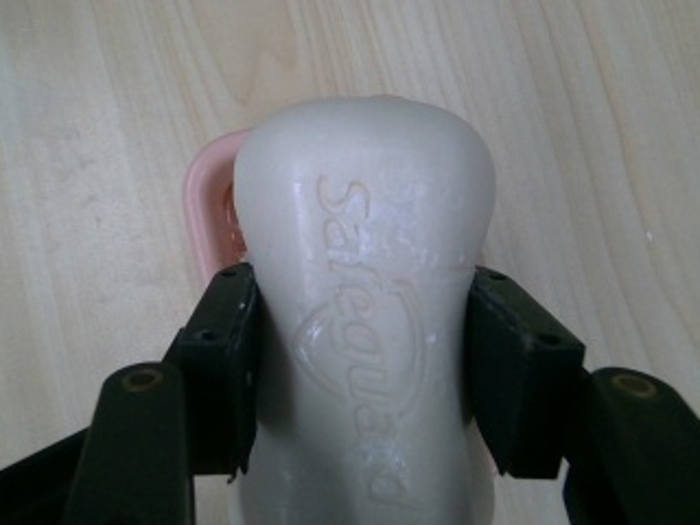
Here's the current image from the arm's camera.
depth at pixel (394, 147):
6.9 cm.
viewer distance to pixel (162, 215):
17.3 cm.
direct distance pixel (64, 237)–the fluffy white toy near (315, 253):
Not found.
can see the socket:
No.
